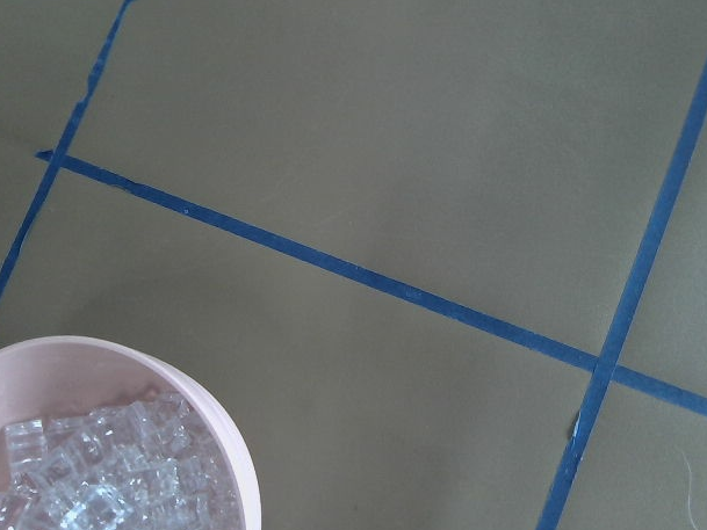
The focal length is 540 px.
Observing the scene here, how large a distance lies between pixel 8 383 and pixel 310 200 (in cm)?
20.5

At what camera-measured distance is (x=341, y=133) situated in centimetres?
36.4

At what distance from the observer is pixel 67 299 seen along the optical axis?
0.380m

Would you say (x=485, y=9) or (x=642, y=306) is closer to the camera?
(x=642, y=306)

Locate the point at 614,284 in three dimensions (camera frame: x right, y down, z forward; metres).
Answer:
(0.158, 0.012, 0.323)

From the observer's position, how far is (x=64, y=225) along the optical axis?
1.276ft

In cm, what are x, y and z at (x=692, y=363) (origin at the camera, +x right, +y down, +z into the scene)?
(19.8, 5.8, 31.0)

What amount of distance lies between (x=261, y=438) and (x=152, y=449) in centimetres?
6.7

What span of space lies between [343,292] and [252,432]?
107mm

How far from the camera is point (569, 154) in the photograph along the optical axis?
0.338m

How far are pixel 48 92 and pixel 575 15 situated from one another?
381 mm

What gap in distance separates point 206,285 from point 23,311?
0.138 meters

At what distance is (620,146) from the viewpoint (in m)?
0.333

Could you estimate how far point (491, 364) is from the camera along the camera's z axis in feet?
1.076

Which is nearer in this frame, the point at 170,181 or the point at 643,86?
the point at 643,86

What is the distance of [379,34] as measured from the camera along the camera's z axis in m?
0.370

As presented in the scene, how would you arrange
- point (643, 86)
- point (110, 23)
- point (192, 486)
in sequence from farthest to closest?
point (110, 23)
point (643, 86)
point (192, 486)

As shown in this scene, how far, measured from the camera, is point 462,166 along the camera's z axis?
1.140ft

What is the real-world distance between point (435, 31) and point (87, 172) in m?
0.266

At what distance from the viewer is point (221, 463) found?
0.310 metres

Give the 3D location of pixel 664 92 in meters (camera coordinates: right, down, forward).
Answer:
(0.195, -0.108, 0.333)

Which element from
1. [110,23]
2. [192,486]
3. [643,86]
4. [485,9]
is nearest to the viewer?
[192,486]

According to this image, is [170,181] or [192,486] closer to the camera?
[192,486]
